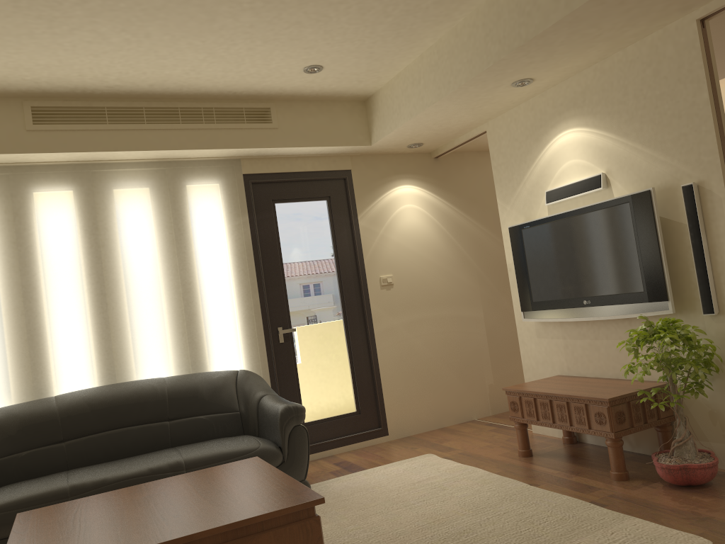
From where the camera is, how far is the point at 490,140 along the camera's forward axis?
525cm

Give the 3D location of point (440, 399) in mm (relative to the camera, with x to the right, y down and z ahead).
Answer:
(730, 1193, 5862)

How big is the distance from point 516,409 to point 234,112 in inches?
126

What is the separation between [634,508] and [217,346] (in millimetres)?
3195

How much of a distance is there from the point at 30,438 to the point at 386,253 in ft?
10.4

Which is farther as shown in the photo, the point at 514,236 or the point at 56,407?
the point at 514,236

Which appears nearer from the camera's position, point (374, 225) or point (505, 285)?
point (374, 225)

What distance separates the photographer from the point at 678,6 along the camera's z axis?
341cm

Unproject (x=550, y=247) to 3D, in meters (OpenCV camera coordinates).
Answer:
(1.37, -0.18, 4.57)

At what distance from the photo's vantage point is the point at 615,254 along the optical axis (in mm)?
4042

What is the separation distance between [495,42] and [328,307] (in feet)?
8.72

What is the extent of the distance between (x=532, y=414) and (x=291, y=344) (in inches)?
82.1

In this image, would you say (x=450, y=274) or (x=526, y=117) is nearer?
(x=526, y=117)

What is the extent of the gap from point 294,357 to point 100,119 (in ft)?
7.86

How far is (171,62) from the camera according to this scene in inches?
164

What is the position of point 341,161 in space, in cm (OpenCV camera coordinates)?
(-19, -100, 567)

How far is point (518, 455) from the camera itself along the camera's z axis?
452 centimetres

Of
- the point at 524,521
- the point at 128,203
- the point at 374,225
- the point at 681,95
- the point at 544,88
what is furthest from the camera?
the point at 374,225

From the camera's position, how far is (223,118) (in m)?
4.96

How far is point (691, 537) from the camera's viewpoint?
9.24ft

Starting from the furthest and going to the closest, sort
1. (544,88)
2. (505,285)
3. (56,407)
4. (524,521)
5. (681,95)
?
1. (505,285)
2. (544,88)
3. (56,407)
4. (681,95)
5. (524,521)

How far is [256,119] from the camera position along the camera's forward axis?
5.30m

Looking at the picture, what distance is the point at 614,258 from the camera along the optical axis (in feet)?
13.3
